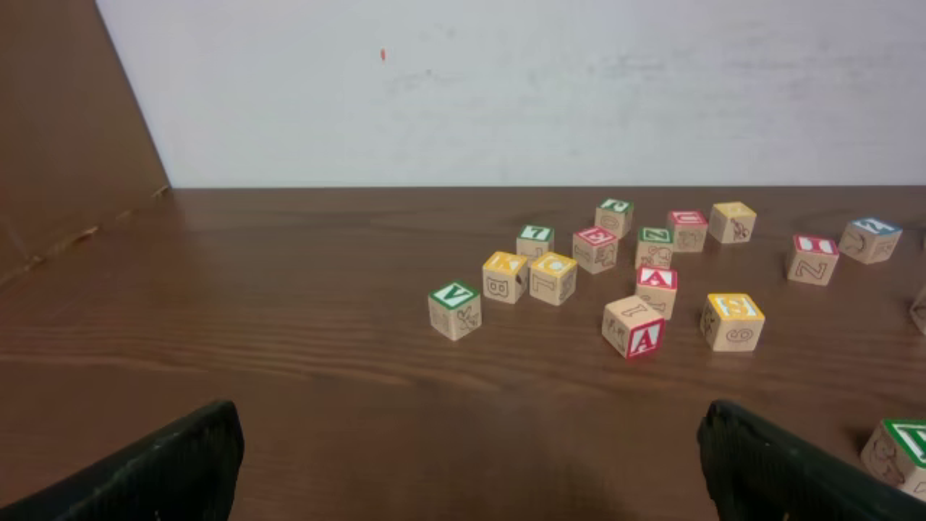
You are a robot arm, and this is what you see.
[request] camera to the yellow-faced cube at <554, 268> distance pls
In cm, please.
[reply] about 38.7 cm
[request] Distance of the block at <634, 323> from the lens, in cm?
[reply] about 32.3 cm
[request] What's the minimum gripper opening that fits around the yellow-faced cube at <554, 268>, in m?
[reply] about 0.040 m
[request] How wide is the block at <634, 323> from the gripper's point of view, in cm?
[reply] about 4.6 cm
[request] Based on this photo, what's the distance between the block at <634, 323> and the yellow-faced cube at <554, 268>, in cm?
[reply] about 8.5 cm
